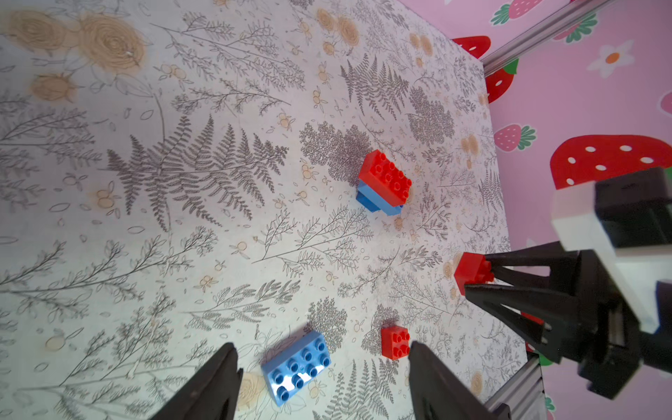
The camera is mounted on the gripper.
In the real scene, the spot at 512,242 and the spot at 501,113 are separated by 12.8 in, point to point.
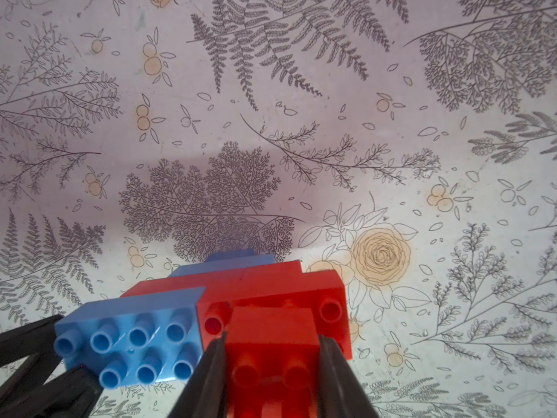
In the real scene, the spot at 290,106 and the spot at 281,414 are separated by 5.9 in, point to point.
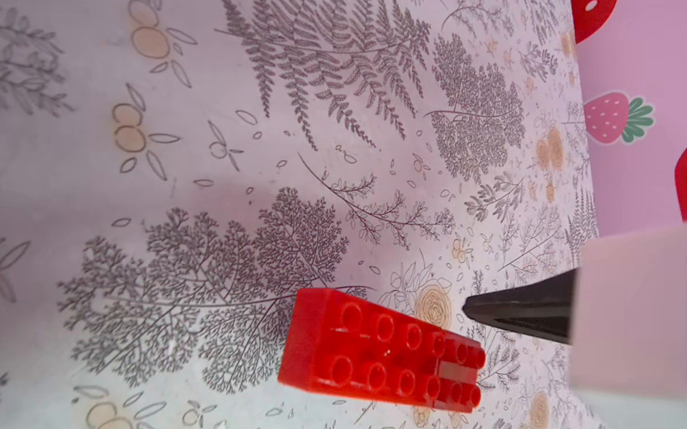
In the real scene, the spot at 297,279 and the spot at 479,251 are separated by 6.5 in, point to point.
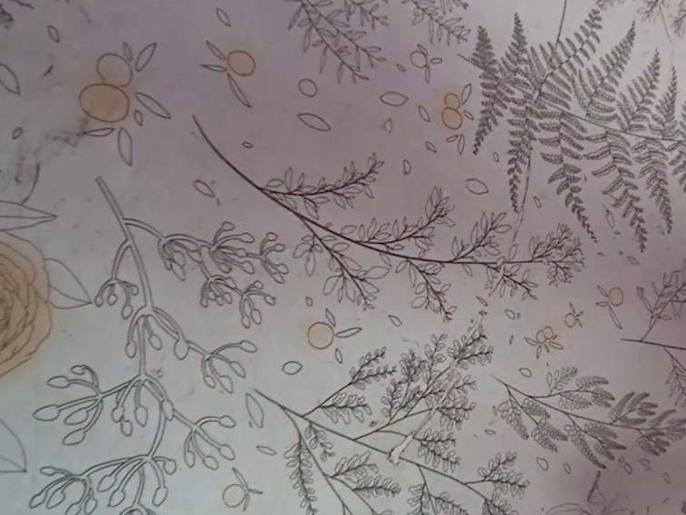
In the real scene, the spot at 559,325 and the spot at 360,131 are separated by 4.4 in, point to point.
